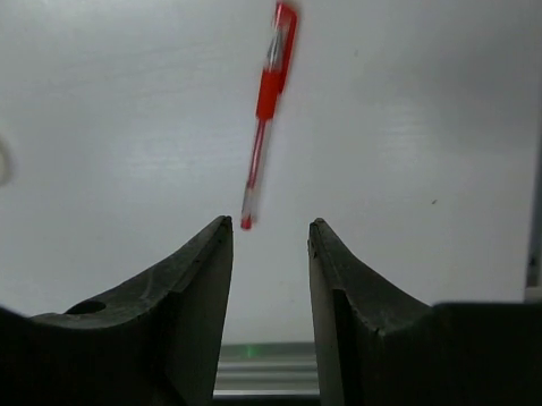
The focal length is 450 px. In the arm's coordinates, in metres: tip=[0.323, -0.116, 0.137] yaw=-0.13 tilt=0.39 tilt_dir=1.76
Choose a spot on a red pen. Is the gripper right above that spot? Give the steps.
Red pen: at (268, 116)
Where the gripper would land: (306, 100)
Offset right in the picture ≈ -0.021 m
Offset up in the picture ≈ -0.009 m
Picture right, in the arm's axes = (cos(yaw), sin(yaw)) = (cos(-0.13), sin(-0.13)) = (0.992, -0.130)
Picture up, in the arm's axes = (-sin(yaw), cos(yaw)) = (0.130, 0.992)
Move = offset right × picture right + offset up × picture up = -0.021 × (0.992, -0.130) + (-0.009) × (0.130, 0.992) = (-0.022, -0.006) m
Target = tip + move = (0.323, -0.116) + (-0.022, -0.006) = (0.301, -0.122) m
Length of the move = √((-0.022)² + (-0.006)²) = 0.023 m
Lined up (within 0.02 m)? 0.023 ≥ 0.02, so no
